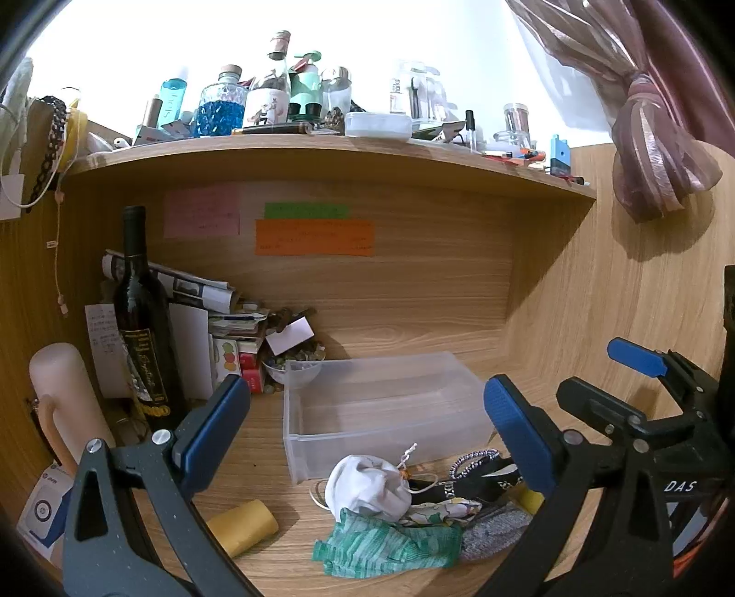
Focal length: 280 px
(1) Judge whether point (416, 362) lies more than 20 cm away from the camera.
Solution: yes
